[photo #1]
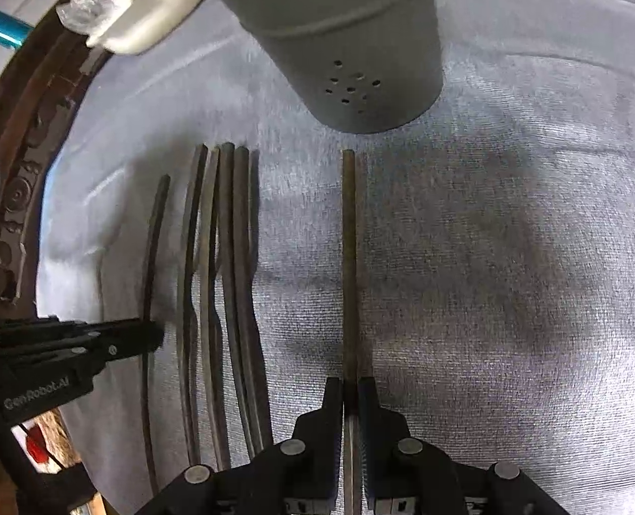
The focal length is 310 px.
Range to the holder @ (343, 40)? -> About 8.6 centimeters
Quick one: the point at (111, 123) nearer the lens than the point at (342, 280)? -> No
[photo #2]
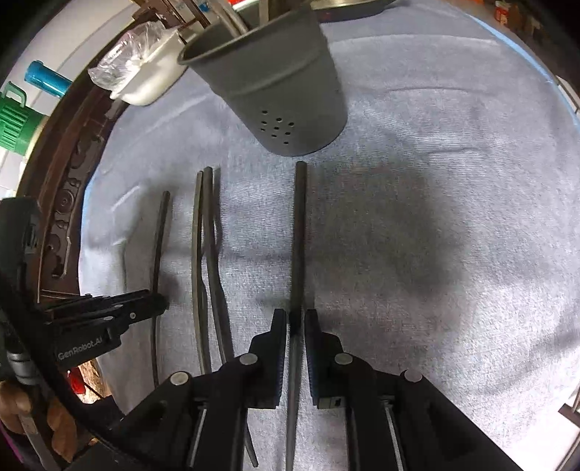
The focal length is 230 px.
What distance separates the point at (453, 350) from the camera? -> About 8.9 centimeters
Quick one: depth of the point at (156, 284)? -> About 18.2 centimeters
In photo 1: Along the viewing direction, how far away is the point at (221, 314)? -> About 15.3 centimeters
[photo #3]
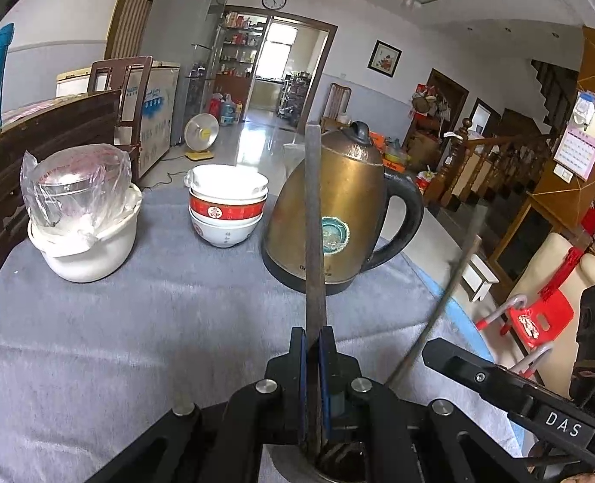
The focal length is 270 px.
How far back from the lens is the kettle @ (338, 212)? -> About 31.3 centimeters
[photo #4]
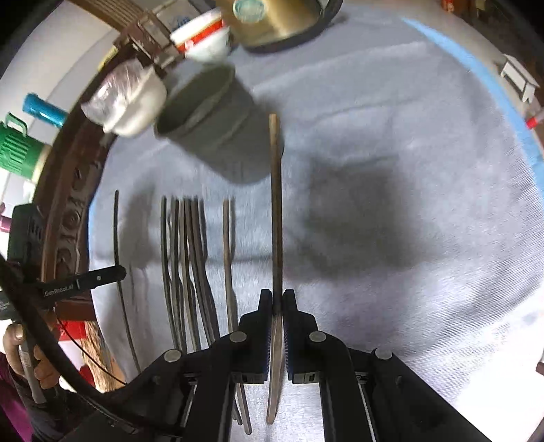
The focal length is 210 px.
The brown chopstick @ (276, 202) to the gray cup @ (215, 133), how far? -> About 6.8 centimeters
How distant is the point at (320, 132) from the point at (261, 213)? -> About 9.9 centimeters
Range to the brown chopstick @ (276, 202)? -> About 13.5 centimeters
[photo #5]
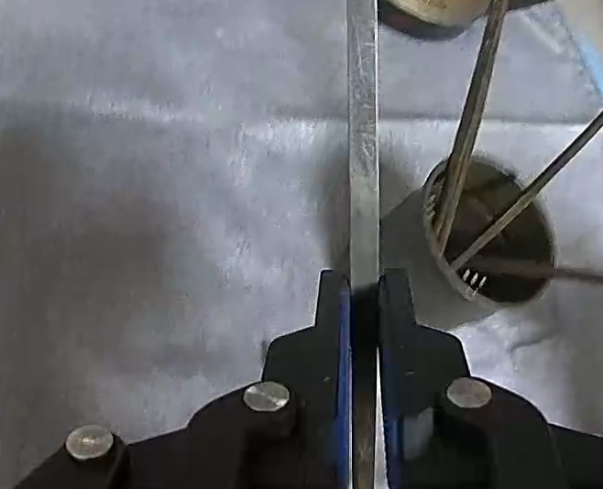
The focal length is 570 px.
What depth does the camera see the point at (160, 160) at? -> About 31.1 centimeters
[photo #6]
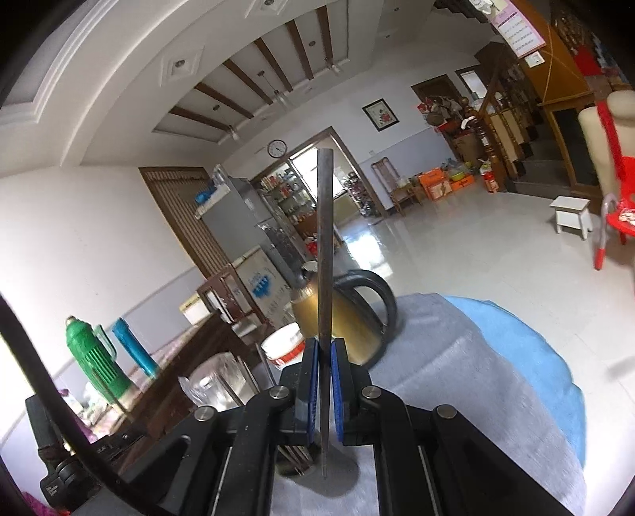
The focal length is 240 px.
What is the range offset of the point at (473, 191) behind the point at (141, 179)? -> About 77.3 centimeters
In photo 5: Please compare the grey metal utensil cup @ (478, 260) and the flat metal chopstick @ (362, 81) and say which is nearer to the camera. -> The flat metal chopstick
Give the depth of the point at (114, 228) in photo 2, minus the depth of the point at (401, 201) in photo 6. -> -375.3 centimeters
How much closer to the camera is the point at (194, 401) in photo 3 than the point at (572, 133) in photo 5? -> 26.3 centimeters
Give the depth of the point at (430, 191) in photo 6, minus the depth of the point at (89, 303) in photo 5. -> 325.2 centimeters
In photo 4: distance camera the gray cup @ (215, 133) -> About 14.1 centimeters
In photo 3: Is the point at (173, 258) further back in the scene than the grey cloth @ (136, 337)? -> Yes
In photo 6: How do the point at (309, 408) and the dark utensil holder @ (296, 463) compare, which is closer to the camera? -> The point at (309, 408)
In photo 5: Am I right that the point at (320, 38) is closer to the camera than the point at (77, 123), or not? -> No
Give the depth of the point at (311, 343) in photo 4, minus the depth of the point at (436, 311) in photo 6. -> -41.5 centimeters
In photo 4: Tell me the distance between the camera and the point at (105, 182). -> About 41.3 centimeters
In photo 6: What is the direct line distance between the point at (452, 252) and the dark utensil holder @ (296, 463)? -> About 210.6 centimeters
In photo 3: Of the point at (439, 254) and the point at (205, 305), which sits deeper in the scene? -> The point at (439, 254)
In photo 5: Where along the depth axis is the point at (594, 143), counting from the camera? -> About 47.5 centimeters
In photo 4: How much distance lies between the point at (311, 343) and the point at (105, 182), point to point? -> About 57.6 centimeters
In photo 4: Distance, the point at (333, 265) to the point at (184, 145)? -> About 14.7 centimeters
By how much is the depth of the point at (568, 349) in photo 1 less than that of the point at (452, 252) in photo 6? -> 183.8 centimeters
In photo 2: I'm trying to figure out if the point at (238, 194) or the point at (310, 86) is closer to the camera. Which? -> The point at (310, 86)
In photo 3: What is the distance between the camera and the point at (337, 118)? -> About 395.2 centimeters
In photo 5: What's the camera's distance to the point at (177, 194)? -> About 30.8 centimeters
